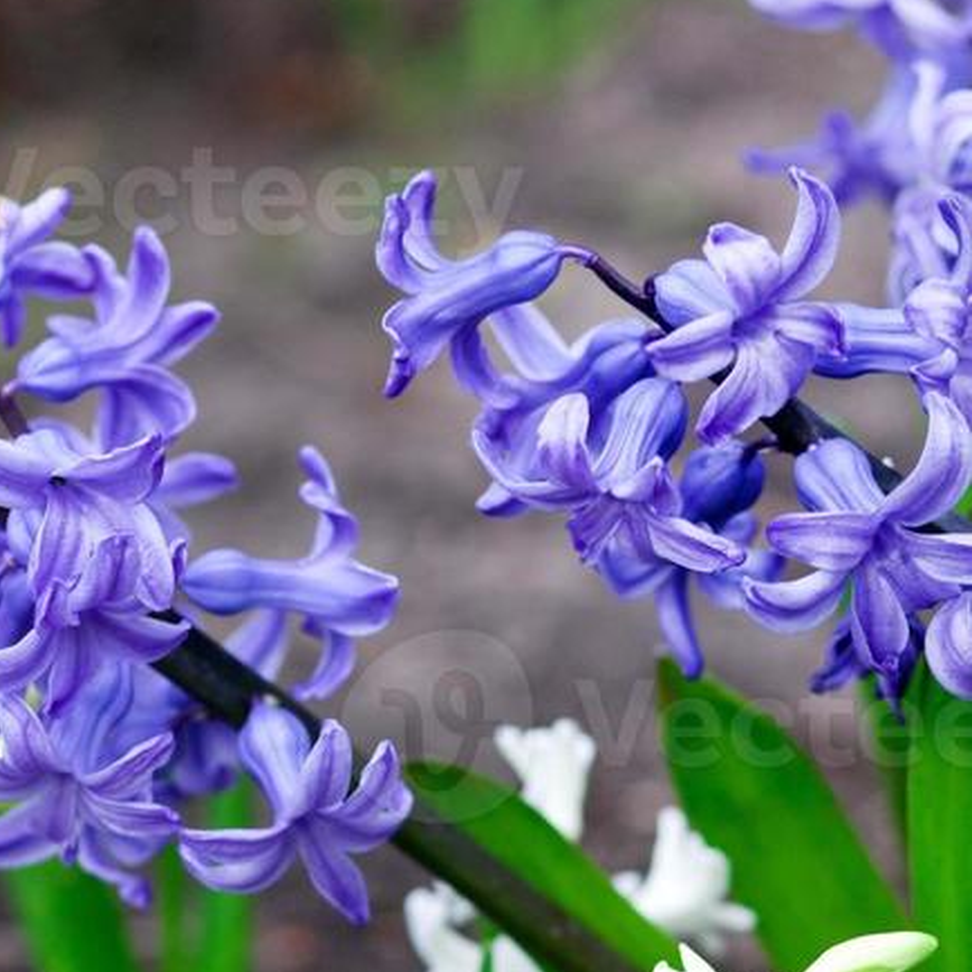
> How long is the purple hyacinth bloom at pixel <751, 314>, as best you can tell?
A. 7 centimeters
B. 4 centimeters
B. 4 centimeters
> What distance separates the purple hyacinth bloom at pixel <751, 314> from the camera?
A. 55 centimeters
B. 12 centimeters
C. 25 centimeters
A. 55 centimeters
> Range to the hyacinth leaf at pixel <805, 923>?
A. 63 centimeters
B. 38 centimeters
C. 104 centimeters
A. 63 centimeters
